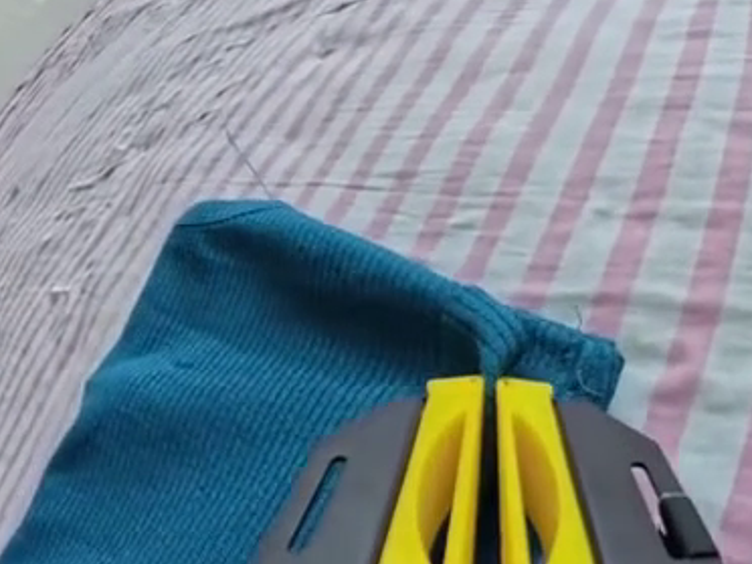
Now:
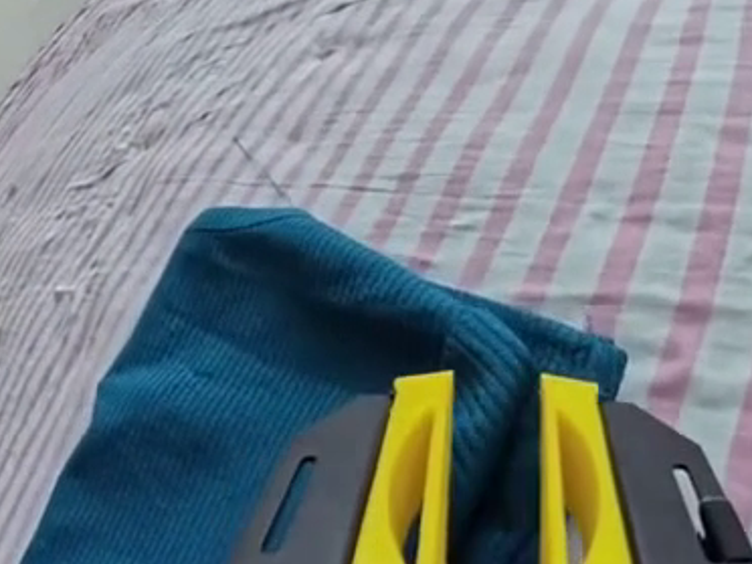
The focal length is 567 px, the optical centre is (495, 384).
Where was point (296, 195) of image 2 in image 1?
[291, 192]
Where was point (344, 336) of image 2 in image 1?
[332, 329]
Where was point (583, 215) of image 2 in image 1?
[585, 212]
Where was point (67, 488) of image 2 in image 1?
[48, 484]
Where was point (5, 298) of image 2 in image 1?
[3, 298]
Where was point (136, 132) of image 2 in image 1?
[137, 133]
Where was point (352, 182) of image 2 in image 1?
[349, 180]
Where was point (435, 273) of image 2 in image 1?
[431, 271]
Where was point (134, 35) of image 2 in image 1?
[138, 37]
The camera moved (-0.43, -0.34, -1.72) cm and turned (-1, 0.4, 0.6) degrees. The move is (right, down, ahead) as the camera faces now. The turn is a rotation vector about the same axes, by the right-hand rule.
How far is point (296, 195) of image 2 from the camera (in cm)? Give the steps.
Match in image 1: (291, 192)
Lens distortion: too large to triangulate
Depth by eye ≈ 46.4 cm
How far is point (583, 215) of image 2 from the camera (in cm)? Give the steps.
Match in image 1: (585, 212)
Lens distortion: small
With the camera's turn undone = (585, 212) rotated by (1, -0.4, -0.6) degrees = (580, 200)
Shift in y = 200 − 215 = -15 px
Pixels from centre = 200 − 384 = -184 px
Depth = (focal length × move down − pixels from centre × move ahead) ÷ shift = (567 × (-0.34) − (-184) × (-1.72)) ÷ (-15) = (-192.78 − 316.48) ÷ (-15) = -509.26 ÷ (-15) = 34.0 cm
